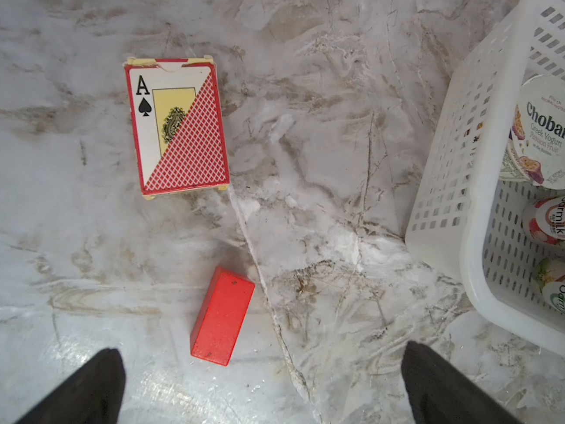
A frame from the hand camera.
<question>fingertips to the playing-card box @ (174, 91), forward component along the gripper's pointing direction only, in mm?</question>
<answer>Approx. 163mm.</answer>
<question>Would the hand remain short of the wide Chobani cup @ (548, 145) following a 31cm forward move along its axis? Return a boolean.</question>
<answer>False</answer>
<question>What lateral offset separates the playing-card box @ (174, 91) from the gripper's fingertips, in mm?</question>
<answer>67mm left.</answer>
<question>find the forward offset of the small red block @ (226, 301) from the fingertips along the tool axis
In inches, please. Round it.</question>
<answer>Approx. 4in.</answer>
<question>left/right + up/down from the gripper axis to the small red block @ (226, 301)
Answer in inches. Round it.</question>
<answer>1in left, 3in down.</answer>
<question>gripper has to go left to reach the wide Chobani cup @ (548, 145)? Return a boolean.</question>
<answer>False</answer>
